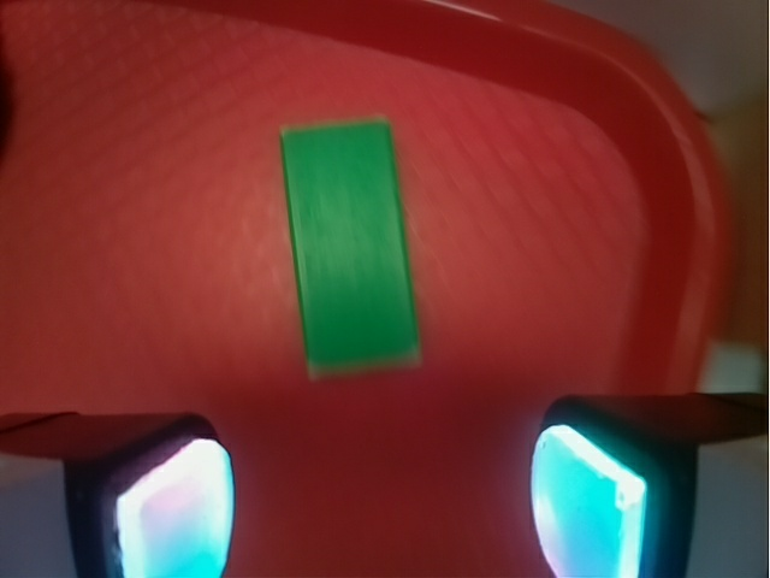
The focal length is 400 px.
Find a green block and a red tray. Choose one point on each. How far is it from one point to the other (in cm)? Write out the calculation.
Green block: at (351, 261), depth ~ 11.3 cm
Red tray: at (562, 181), depth ~ 12.7 cm
Offset in the image plane ~ 7.4 cm
Depth offset = 12.7 - 11.3 = 1.4 cm
Distance = sqrt(offset in the image plane**2 + depth offset**2) = sqrt(7.4**2 + 1.4**2) = 7.5 cm
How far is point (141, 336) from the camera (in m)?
0.12
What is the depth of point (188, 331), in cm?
12.1
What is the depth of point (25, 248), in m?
0.12
